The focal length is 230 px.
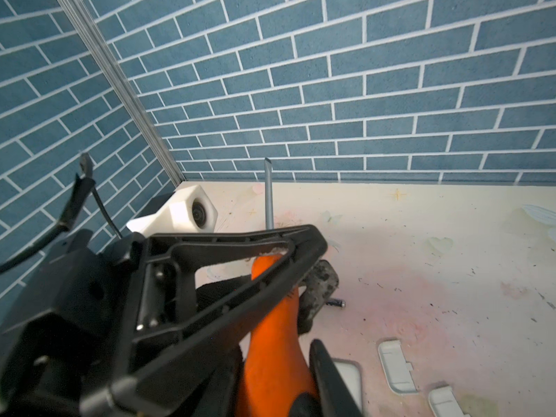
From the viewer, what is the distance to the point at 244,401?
0.216ft

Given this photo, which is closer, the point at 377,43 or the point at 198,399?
the point at 198,399

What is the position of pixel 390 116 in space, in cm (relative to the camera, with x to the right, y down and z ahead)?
(22.2, -16.9, 47.7)

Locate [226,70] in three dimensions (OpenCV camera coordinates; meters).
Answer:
(-0.118, -0.290, 0.541)

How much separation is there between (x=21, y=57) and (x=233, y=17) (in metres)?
0.45

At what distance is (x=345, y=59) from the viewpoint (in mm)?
443

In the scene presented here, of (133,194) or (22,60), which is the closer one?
(22,60)

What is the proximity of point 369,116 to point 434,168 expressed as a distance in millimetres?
174

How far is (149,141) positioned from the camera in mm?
746

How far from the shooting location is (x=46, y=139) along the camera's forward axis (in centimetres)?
52.3

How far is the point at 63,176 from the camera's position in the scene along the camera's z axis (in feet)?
1.80

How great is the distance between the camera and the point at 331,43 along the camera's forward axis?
1.432 ft

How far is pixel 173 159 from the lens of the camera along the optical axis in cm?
80.6

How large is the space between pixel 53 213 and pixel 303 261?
2.267 feet

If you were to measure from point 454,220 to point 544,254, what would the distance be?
0.12m

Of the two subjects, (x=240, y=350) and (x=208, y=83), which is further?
(x=208, y=83)

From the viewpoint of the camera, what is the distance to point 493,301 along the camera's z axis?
0.32 metres

